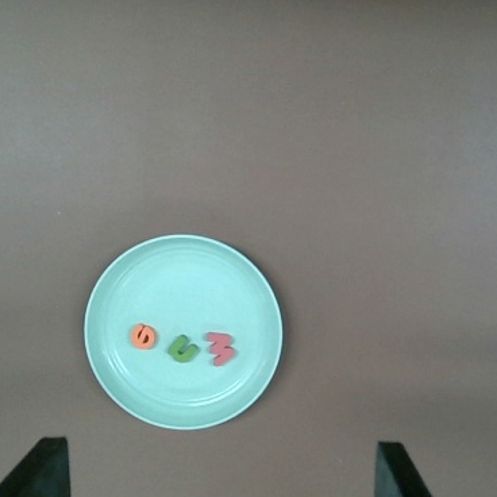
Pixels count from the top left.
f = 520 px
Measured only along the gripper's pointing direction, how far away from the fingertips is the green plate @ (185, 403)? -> 369 millimetres.
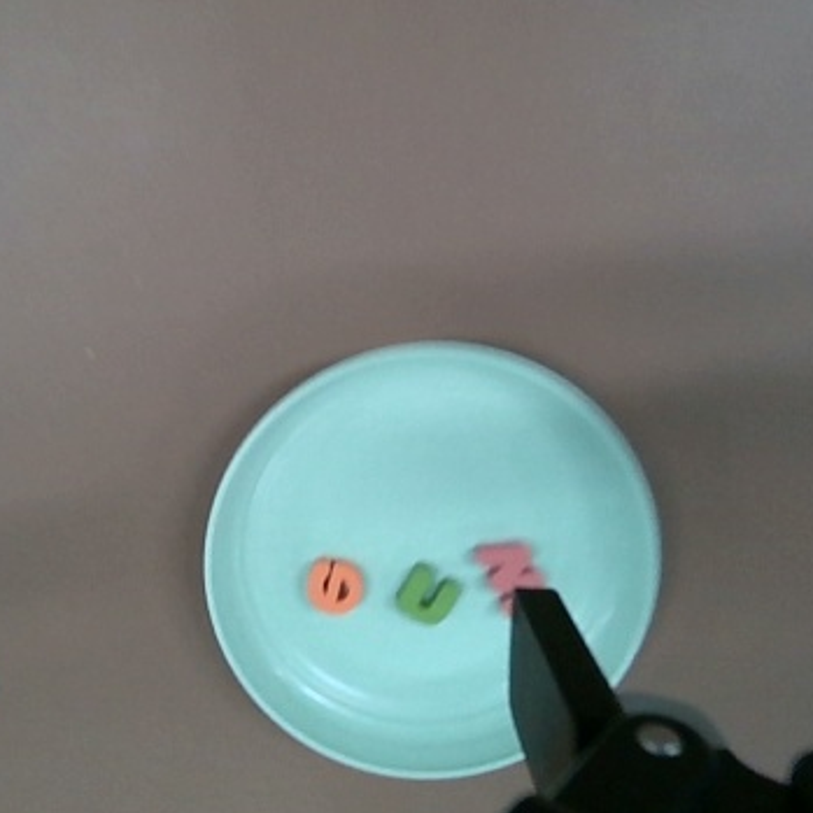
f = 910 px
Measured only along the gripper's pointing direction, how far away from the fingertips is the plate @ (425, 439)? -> 239 millimetres.
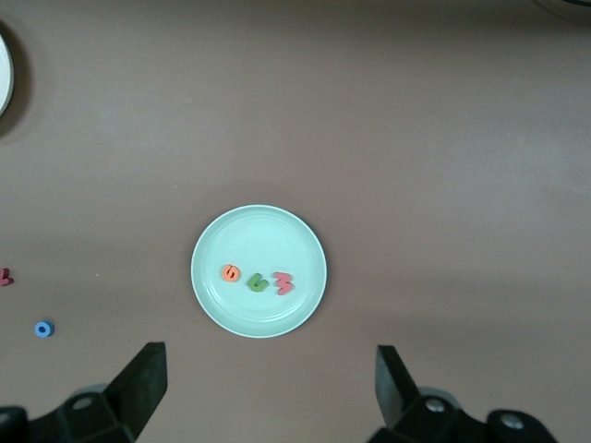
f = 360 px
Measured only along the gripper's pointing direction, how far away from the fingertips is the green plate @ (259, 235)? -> 373 millimetres.
